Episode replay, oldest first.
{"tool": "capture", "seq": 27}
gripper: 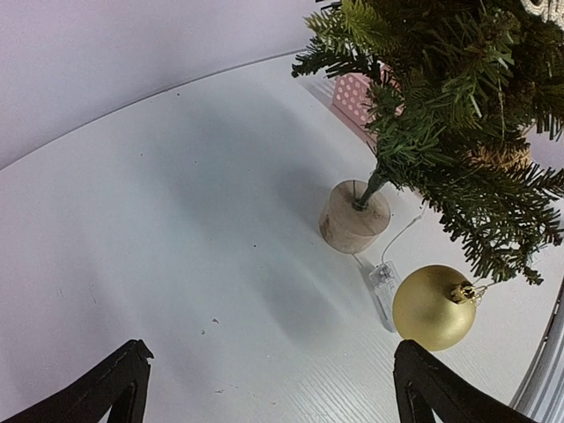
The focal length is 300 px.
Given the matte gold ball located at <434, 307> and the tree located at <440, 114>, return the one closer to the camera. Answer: The tree.
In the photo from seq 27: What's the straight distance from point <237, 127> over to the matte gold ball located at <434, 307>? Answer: Approx. 368 millimeters.
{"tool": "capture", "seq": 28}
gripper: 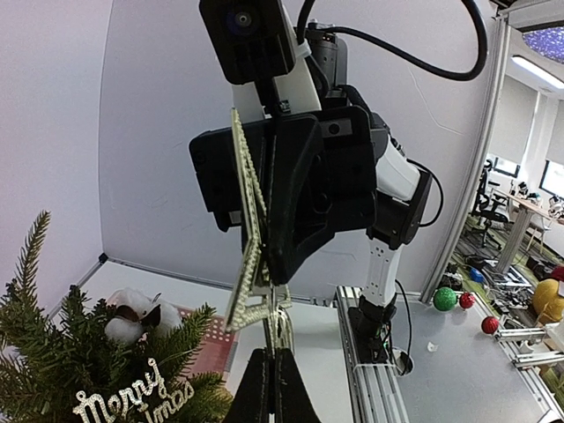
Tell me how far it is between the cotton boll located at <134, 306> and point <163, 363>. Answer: Approx. 69 millimeters.
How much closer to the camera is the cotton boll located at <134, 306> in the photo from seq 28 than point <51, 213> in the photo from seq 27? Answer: 81 millimeters.
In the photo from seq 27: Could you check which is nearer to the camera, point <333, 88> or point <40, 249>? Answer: Point <40, 249>.
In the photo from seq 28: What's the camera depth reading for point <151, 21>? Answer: Approx. 604 millimeters.
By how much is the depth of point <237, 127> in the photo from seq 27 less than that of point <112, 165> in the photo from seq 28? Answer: 313 millimeters.
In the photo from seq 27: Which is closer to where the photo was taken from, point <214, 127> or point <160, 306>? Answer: Point <160, 306>.
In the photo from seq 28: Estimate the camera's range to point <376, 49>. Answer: Approx. 622 millimeters.
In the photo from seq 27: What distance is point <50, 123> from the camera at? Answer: Approx. 379 millimeters.
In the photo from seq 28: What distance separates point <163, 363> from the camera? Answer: Approx. 193 millimeters.
